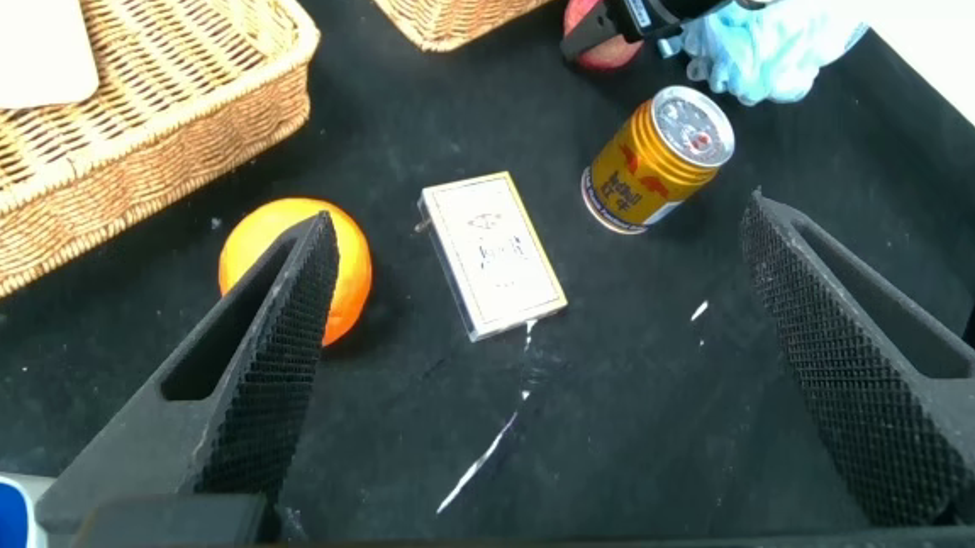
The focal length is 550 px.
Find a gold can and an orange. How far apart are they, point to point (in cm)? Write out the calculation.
Gold can: pixel (668, 150), depth ≈ 32.9 cm
Orange: pixel (353, 294), depth ≈ 26.0 cm
Difference across the image ≈ 18.9 cm
Depth difference = 32.9 - 26.0 = 6.9 cm
Total distance = sqrt(difference across the image^2 + depth difference^2) = sqrt(18.9^2 + 6.9^2) = 20.1 cm
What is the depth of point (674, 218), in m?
0.420
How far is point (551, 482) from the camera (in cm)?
30.5
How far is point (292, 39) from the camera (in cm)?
30.6
